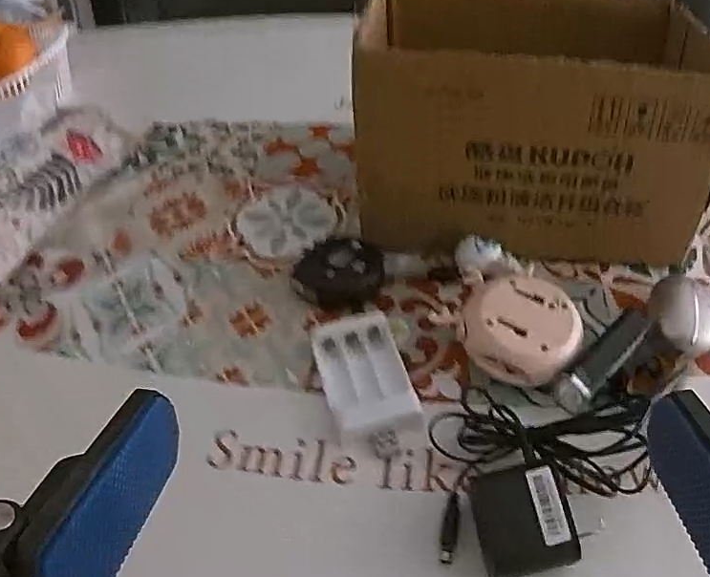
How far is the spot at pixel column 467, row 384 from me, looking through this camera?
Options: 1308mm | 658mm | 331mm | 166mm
331mm
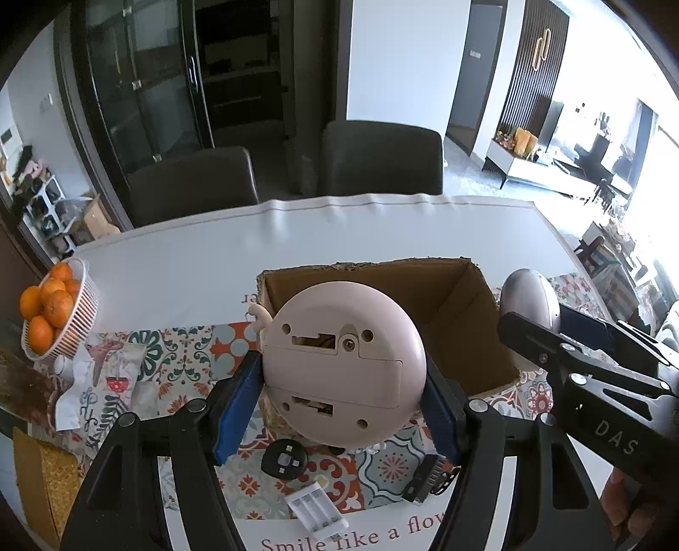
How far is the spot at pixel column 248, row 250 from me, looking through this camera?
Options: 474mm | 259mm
474mm
